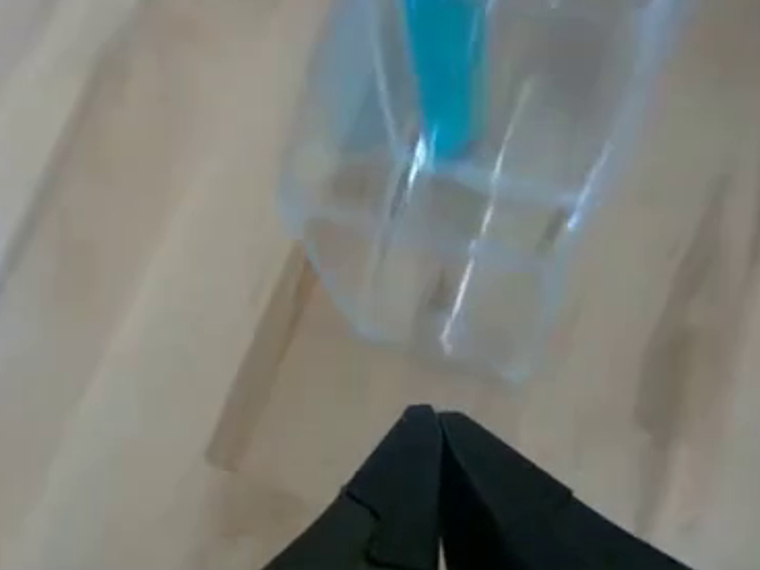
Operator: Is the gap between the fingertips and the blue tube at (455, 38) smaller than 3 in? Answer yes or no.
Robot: No.
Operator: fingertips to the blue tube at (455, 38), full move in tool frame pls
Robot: Right: 0.4 in; up: 2.6 in; forward: 3.3 in.
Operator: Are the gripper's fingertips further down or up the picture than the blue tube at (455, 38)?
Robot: Down.
